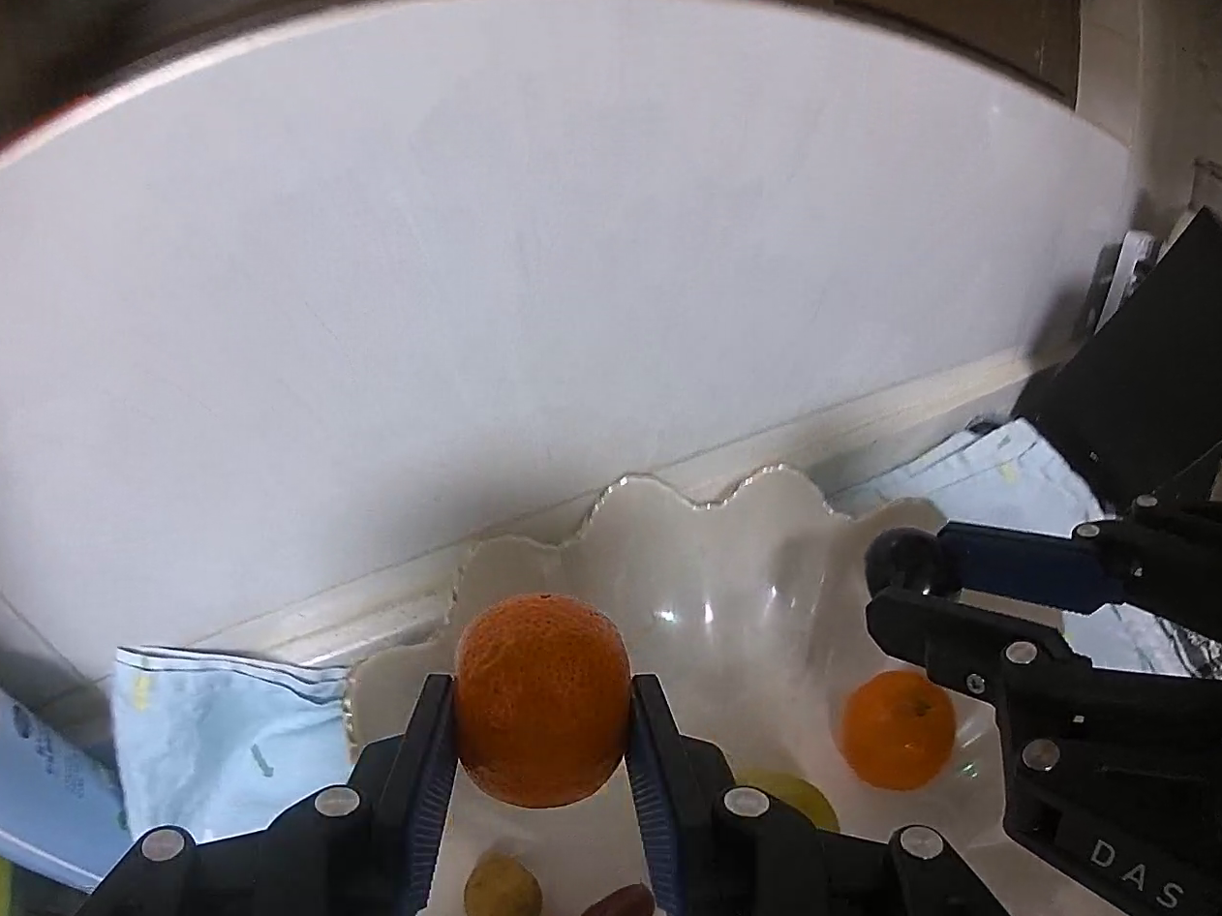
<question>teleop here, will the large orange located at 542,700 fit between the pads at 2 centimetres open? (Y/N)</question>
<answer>N</answer>
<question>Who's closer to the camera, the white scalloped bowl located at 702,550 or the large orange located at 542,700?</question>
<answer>the large orange</answer>
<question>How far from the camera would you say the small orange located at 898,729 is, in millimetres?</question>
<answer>about 177 millimetres</answer>
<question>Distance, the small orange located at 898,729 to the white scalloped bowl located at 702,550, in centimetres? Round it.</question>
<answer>about 10 centimetres</answer>
